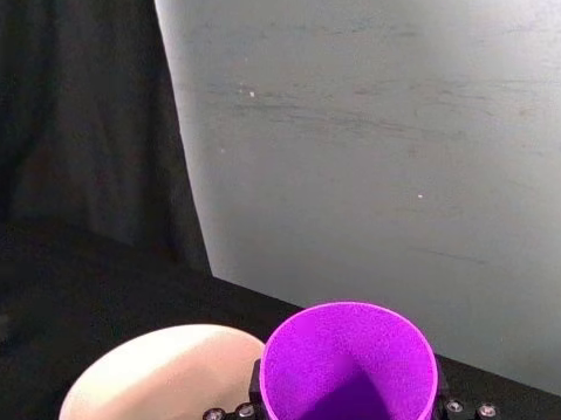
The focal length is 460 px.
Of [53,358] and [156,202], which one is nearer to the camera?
[53,358]

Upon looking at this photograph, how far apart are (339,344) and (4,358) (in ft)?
1.416

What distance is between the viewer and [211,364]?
1.170 feet

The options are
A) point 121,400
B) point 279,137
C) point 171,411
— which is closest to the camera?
point 121,400

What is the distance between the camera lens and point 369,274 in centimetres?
79.6

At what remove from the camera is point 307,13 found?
0.715 metres

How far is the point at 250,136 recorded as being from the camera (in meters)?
0.861

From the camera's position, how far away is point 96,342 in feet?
1.564

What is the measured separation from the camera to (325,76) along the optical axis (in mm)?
730

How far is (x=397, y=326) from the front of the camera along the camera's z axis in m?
0.149

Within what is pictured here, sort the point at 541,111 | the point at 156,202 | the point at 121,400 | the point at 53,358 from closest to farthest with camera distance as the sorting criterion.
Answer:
the point at 121,400, the point at 53,358, the point at 541,111, the point at 156,202

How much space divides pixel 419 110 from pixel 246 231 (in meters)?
0.439

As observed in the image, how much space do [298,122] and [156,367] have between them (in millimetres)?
527

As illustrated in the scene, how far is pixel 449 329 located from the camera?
0.736 metres

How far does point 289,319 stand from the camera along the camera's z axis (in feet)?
0.506

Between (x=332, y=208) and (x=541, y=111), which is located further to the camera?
(x=332, y=208)

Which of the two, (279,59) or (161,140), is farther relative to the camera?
(161,140)

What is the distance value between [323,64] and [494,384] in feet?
1.721

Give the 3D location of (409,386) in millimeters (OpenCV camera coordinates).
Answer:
(43, 58, 150)

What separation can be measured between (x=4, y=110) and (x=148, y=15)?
28.5cm

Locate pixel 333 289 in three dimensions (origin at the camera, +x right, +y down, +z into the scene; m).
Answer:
(0.099, 0.148, 0.857)

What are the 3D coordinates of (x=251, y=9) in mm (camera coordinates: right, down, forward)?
(-49, -337, 775)

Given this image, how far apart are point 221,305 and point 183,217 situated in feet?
1.300
